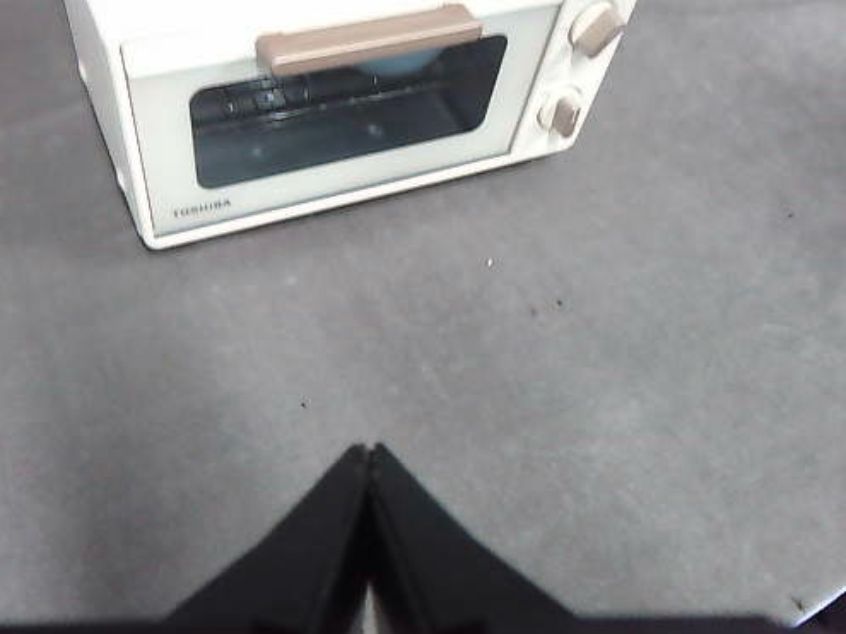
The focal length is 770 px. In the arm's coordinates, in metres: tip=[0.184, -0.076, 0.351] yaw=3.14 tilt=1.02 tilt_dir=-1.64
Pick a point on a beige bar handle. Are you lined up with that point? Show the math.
Beige bar handle: at (287, 55)
Spot straight below the gripper: below the picture
Gap right in the picture ≈ -0.030 m
Gap up in the picture ≈ 0.321 m
Picture right, in the arm's axes = (cos(yaw), sin(yaw)) = (cos(3.14), sin(3.14)) = (-1.000, 0.002)
Picture up, in the arm's axes = (-sin(yaw), cos(yaw)) = (-0.002, -1.000)
Move = gap right × picture right + gap up × picture up = -0.030 × (-1.000, 0.002) + 0.321 × (-0.002, -1.000) = (0.029, -0.321) m
Target = tip + move = (0.184, -0.076) + (0.029, -0.321) = (0.213, -0.397) m
Length of the move = √(0.029² + (-0.321)²) = 0.322 m
Lined up (within 0.02 m)? 0.322 ≥ 0.02, so no
